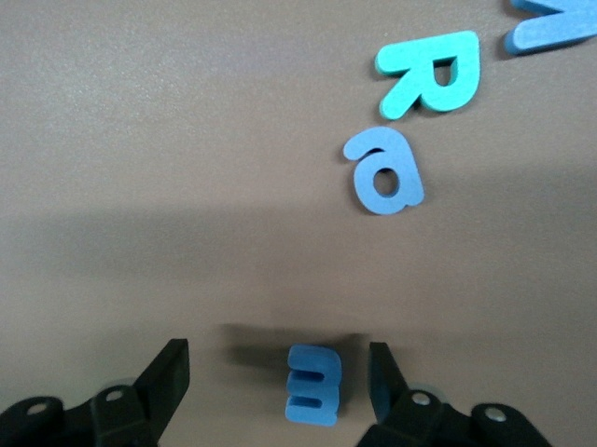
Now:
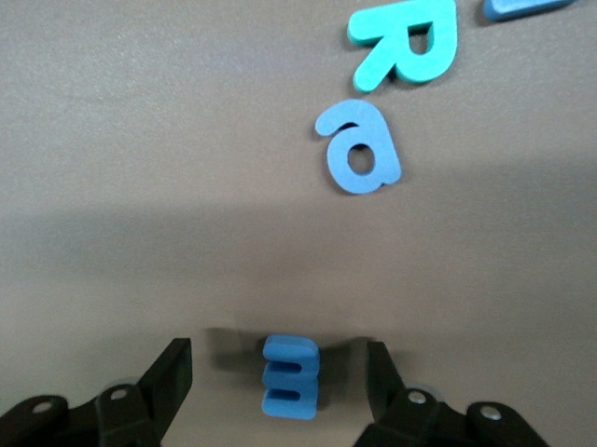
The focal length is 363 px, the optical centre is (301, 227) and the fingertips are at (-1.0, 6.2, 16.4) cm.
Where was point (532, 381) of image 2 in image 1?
[536, 384]
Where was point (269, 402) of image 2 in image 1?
[292, 409]
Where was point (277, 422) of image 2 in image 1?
[297, 426]
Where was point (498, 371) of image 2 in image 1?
[503, 374]
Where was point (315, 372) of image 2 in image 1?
[337, 382]
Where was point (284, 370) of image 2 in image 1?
[308, 378]
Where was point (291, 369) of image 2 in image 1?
[314, 378]
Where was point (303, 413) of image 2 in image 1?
[324, 420]
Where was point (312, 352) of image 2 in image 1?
[334, 363]
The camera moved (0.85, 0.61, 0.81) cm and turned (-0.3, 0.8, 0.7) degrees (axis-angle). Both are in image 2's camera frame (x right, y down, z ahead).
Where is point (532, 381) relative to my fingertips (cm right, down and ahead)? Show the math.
Match in image 1: (536, 384)
Lens distortion: small
Corrected for the turn = (536, 384) rotated by (0.3, -0.8, -0.7) degrees = (530, 378)
Disparity in y = 378 - 381 = -3 px, too small to triangulate
Depth ~ 15.0 cm
Right of the camera ~ 9.7 cm
Down from the camera ~ 6.5 cm
Offset = (right, down, depth) - fingertips = (9.7, 6.5, 15.0) - (-1.0, 6.2, 16.4) = (10.7, 0.3, -1.4) cm
Between the fingers? no
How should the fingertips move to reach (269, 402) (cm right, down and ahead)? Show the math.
Match in image 1: (292, 409)
Lens distortion: small
Corrected for the turn = (292, 409) rotated by (0.3, -0.8, -0.7) degrees = (289, 407)
Disparity in x = 289 - 269 = 20 px
Pixels from centre = 289 - 301 = -12 px
Depth = (focal length * move right - pixels from centre * move ahead) / disparity = (363 * 0.85 - (-12) * 0.81) / 20 = (308.55 - (-9.72)) / 20 = 318.27 / 20 = 15.9 cm
Right of the camera = (x - centre x) * depth / focal length = (269 - 301) * 15.9 / 363 = -1.4 cm
Down from the camera = (y - centre y) * depth / focal length = (402 - 227) * 15.9 / 363 = 7.7 cm
Offset = (right, down, depth) - fingertips = (-1.4, 7.7, 15.9) - (-1.0, 6.2, 16.4) = (-0.4, 1.5, -0.5) cm
Between the fingers? maybe
